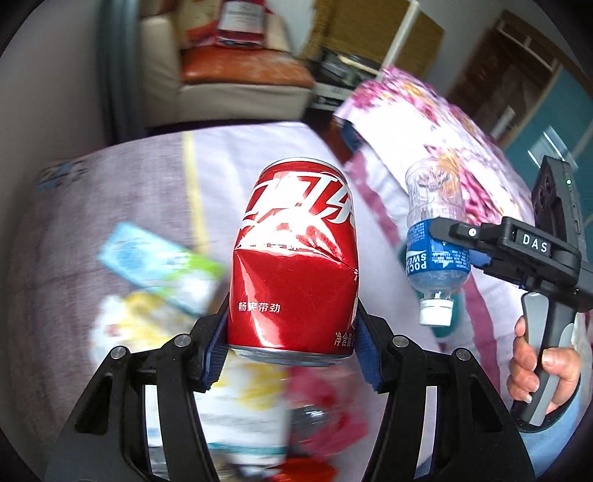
Which is nearest the camera out of the spot at [349, 429] and the spot at [148, 165]?
the spot at [349, 429]
Calculate the distance from the spot at [151, 253] to the spot at [148, 165]. Use mm.
approx. 176 mm
What is the Euclidean distance between the spot at [349, 429] and the spot at [330, 275] (mm)?
approx. 181 mm
I need the actual distance from the spot at [115, 342] to the spot at [242, 214], not the on-screen one. Use mm.
approx. 204 mm
what depth is the spot at [330, 275] at
Use mm.
approx. 87 mm
Given the spot at [115, 342] and the spot at [242, 214], return the one farther from the camera.
the spot at [242, 214]
Measured from the camera, is the spot at [151, 253] farther than the spot at [212, 248]? Write 1 for yes and 0 for no.
0
